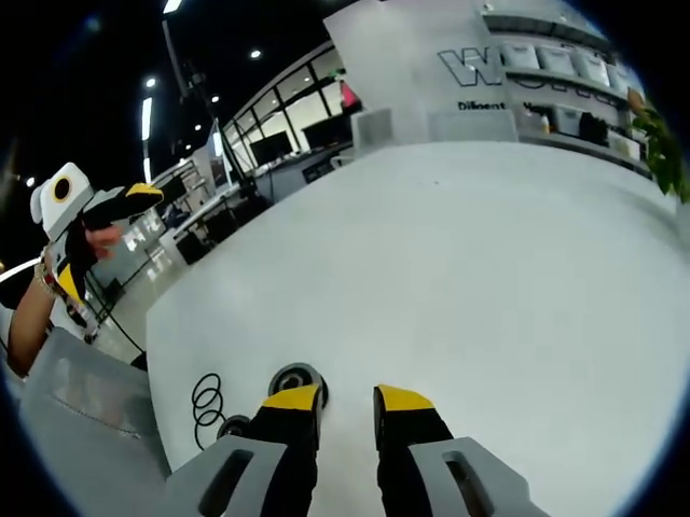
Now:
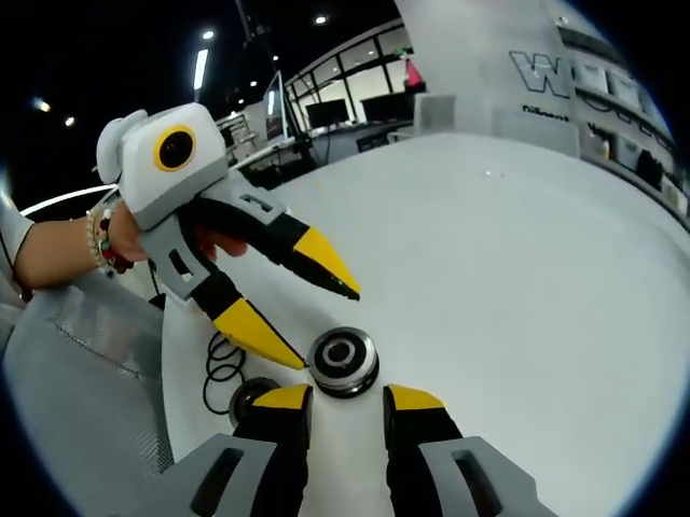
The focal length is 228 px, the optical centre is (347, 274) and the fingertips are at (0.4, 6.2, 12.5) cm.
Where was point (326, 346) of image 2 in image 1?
[280, 381]
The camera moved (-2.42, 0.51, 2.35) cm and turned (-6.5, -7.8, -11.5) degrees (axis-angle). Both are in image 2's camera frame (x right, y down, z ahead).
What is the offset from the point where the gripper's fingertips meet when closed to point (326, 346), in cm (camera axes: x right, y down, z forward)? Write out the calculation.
Match in image 1: (280, 381)
Lens distortion: too large to triangulate
Depth by eye: about 13.3 cm
Right of the camera = (x - centre x) * depth / focal length = (326 - 347) * 13.3 / 228 = -1.2 cm
Down from the camera = (y - centre y) * depth / focal length = (346 - 274) * 13.3 / 228 = 4.2 cm
Offset = (right, down, depth) - fingertips = (-1.2, 4.2, 13.3) - (0.4, 6.2, 12.5) = (-1.6, -2.0, 0.8) cm
Would closing now pinch that exact spot? no
